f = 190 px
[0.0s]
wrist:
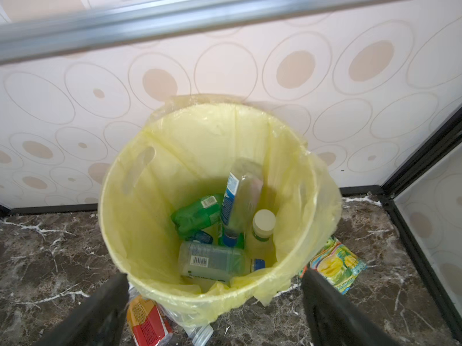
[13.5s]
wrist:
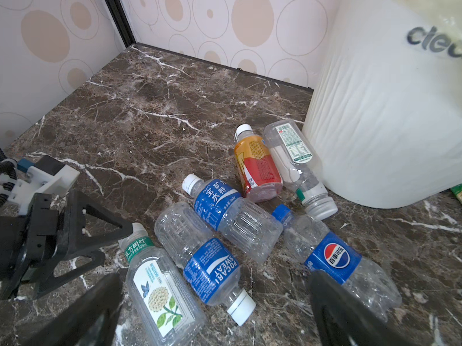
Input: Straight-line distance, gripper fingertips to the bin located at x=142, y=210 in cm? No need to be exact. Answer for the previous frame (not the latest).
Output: About 24 cm
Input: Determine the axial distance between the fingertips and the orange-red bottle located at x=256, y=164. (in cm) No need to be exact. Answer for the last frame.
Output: About 21 cm
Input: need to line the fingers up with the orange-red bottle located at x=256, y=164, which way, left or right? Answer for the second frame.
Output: Right
